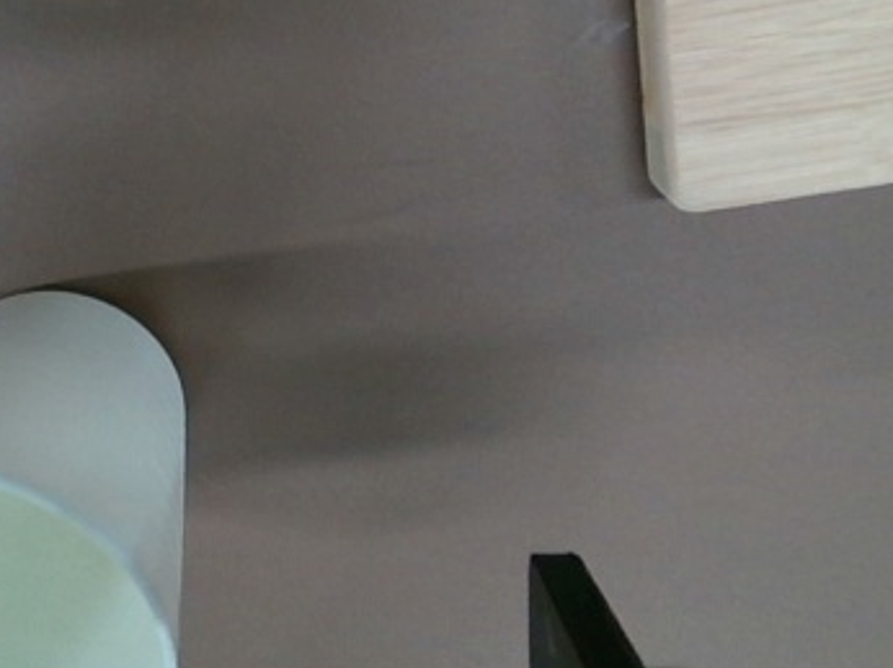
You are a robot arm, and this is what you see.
Q1. Relative to the gripper, where exactly is the cup: left/right, above/below, ahead/behind in millimetres? Just the number. Use signs: + is left and up and forward.
A1. [32, 22, -8]

Q2. Current distance from fingertips to the wooden cutting board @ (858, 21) in millimetres? Just the number.
A2. 149

